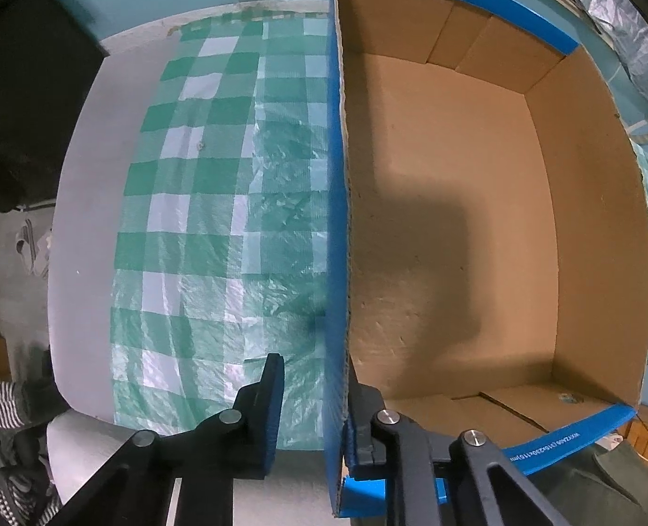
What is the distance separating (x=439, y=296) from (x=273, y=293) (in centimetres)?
11.6

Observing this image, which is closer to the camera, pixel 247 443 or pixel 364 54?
pixel 247 443

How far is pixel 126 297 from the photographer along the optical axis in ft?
0.589

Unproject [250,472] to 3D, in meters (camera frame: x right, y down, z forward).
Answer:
(-0.018, 0.053, 0.057)

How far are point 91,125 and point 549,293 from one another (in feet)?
1.510

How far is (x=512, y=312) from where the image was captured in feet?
0.642

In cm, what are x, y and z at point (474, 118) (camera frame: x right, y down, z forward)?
(13.7, -13.3, 21.2)

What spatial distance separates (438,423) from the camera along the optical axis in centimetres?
13.9

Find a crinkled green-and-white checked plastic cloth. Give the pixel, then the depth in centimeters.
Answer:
(214,215), 19.0 centimeters

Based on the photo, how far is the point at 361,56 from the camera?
0.210 metres

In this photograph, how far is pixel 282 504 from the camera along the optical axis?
0.351m

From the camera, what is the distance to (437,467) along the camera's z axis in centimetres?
6.0

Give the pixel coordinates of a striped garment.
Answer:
(3,417)

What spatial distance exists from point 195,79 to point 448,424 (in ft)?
1.062

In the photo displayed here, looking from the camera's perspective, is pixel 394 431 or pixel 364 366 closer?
pixel 394 431

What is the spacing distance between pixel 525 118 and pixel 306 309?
0.956 feet

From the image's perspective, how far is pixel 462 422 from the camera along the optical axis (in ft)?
0.452

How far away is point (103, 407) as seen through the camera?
0.548ft

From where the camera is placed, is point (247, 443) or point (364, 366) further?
point (364, 366)
